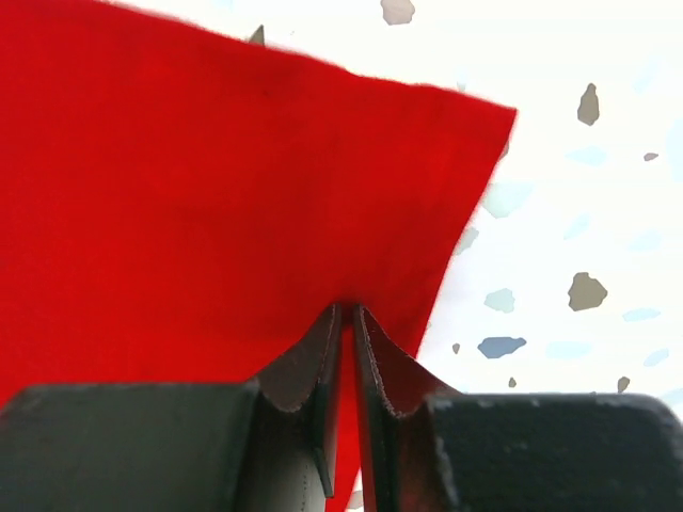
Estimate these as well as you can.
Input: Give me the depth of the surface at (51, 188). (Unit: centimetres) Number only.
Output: 12.8
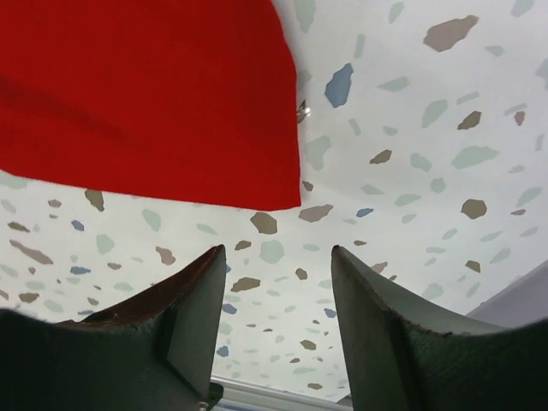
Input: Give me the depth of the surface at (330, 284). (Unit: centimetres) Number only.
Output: 26.7
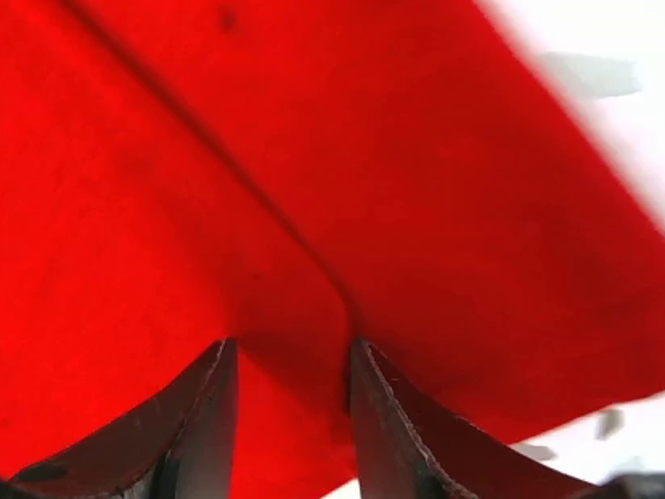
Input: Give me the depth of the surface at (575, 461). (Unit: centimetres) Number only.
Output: 16.6
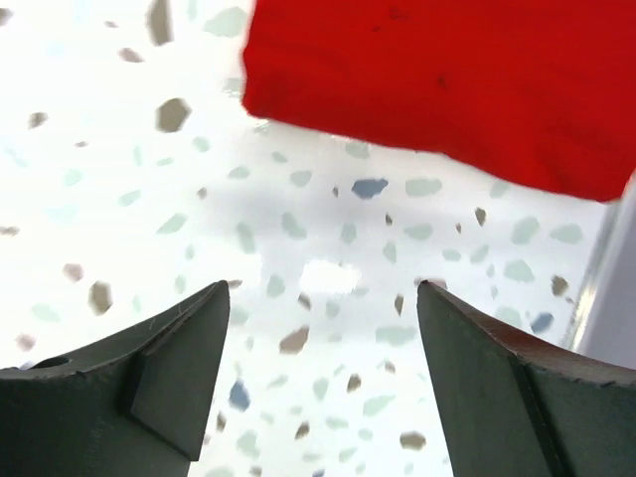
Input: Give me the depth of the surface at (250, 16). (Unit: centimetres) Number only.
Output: 18.3
